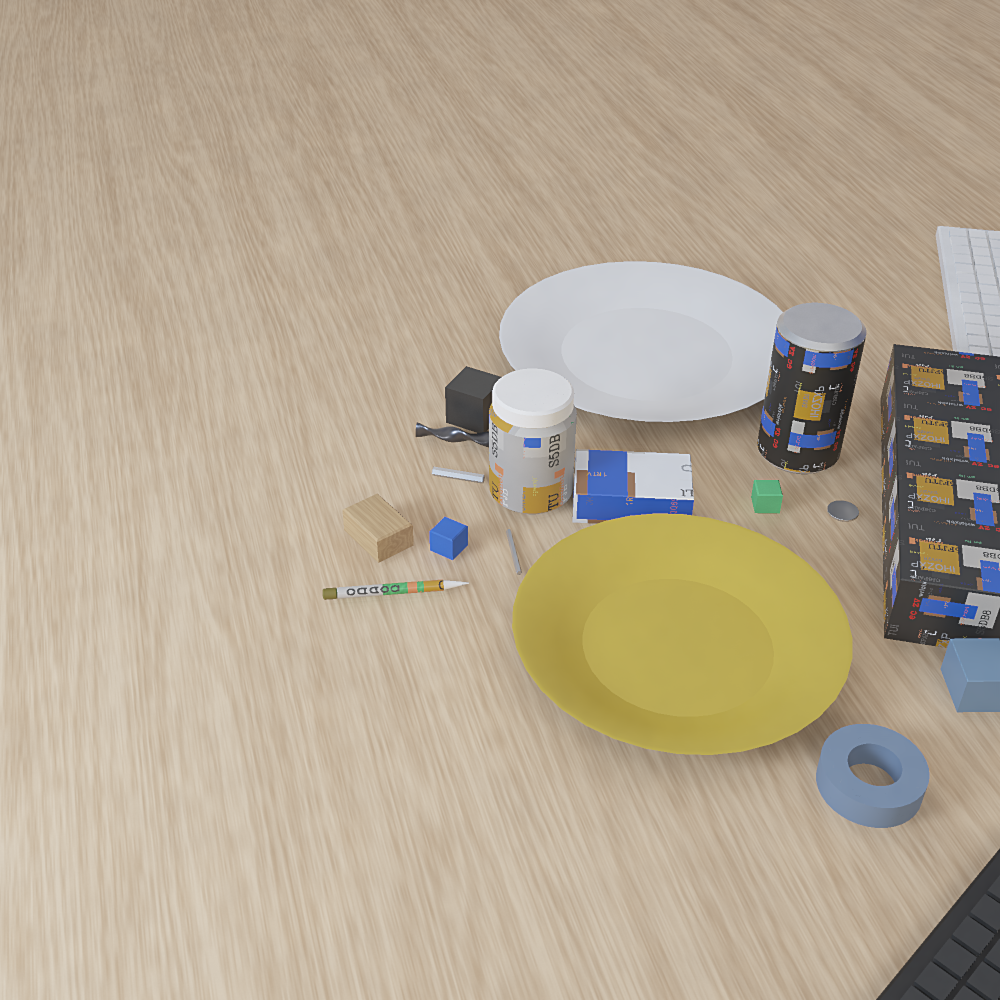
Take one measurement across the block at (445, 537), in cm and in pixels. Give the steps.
Actual span ≈ 3.0 cm
Edges: (430, 530), (466, 546)
Apparent span = √((466 - 430)² + (546 - 530)²) = 39 px
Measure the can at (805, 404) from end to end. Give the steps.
Actual span ≈ 13.2 cm
Edges: (792, 472), (826, 304)
Apparent span = √((826 - 792)² + (472 - 304)²) = 171 px
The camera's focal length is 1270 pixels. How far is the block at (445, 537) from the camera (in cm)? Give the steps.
Distance = focal length · actual span / apparent span = 1270 · 3.0 / 39 = 97.7 cm
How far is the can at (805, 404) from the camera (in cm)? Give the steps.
Distance = focal length · actual span / apparent span = 1270 · 13.2 / 171 = 98.0 cm
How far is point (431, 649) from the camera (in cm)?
85.6
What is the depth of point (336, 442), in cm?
103.6
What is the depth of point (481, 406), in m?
1.027
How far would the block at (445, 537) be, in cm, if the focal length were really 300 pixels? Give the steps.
Distance = focal length · actual span / apparent span = 300 · 3.0 / 39 = 23.1 cm
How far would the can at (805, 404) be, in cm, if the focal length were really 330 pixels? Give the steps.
Distance = focal length · actual span / apparent span = 330 · 13.2 / 171 = 25.5 cm
